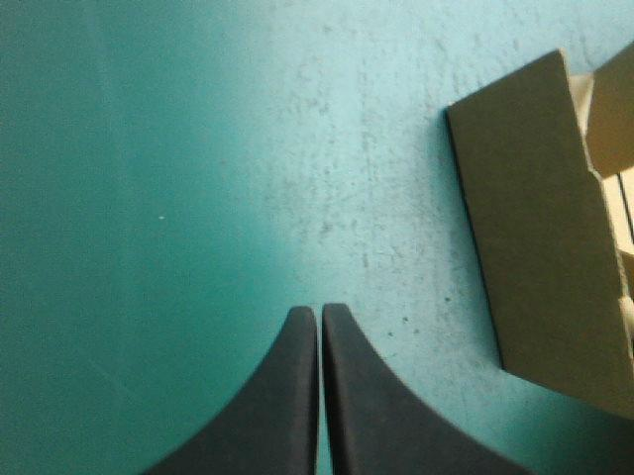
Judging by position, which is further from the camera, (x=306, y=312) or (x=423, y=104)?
(x=423, y=104)

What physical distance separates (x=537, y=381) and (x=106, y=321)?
250mm

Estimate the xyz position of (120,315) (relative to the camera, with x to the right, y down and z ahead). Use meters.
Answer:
(-0.114, 0.061, 0.292)

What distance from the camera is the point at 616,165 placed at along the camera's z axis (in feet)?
0.966

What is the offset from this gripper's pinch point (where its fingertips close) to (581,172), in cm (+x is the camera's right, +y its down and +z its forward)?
(11.8, -5.0, 10.0)

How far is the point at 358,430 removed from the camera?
6.8 centimetres

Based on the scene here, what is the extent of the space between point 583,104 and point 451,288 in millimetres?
141

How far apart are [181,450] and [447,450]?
3.4 cm

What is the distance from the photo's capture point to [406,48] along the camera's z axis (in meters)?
0.312

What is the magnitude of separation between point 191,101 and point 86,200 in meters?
0.086

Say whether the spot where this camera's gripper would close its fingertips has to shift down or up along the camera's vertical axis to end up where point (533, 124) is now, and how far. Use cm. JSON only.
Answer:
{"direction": "up", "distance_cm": 7.5}

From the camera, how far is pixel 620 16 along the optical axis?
326mm

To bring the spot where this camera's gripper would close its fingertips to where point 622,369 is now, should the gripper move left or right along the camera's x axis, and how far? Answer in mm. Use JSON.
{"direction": "right", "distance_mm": 135}

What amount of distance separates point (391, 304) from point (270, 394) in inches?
9.29

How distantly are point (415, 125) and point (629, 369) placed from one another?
173 millimetres

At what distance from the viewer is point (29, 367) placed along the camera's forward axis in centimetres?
28.6

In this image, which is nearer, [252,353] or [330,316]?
[330,316]

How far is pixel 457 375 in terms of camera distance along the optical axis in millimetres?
309

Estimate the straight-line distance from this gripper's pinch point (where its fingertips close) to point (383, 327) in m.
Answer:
0.194

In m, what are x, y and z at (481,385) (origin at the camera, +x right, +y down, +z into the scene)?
(0.106, 0.108, 0.310)

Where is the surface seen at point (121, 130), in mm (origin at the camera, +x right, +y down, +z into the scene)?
(-115, -50, 295)

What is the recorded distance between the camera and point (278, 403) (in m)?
0.076

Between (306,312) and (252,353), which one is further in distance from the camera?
(252,353)

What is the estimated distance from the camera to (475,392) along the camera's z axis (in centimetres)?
31.0

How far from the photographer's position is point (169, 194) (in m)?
0.297
